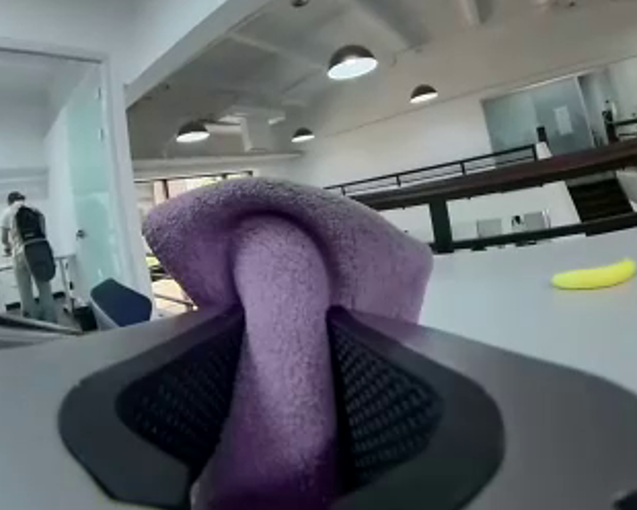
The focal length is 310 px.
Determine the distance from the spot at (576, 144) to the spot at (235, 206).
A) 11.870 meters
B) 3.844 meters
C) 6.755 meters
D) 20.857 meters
C) 6.755 meters
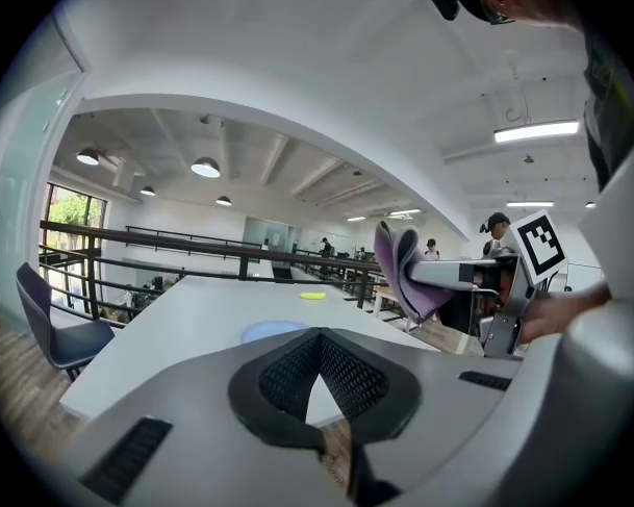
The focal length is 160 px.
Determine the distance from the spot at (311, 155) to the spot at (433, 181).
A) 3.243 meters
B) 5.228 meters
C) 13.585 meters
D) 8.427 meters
A) 3.243 meters
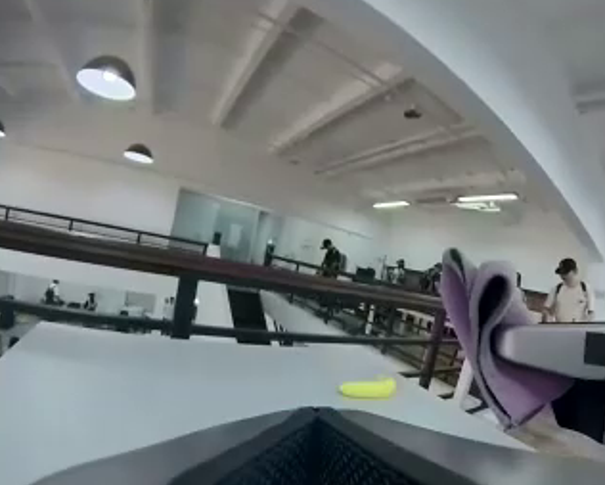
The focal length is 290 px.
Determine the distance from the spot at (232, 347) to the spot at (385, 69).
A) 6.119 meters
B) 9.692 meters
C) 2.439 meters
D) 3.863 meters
D) 3.863 meters
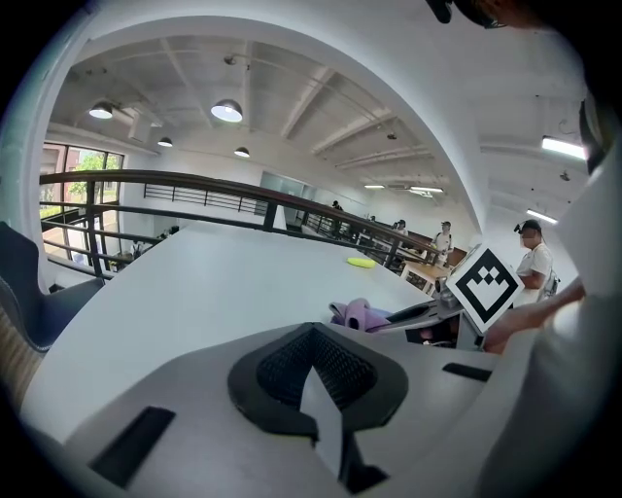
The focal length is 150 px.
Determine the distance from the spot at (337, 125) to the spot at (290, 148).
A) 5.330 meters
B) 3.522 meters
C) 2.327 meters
C) 2.327 meters
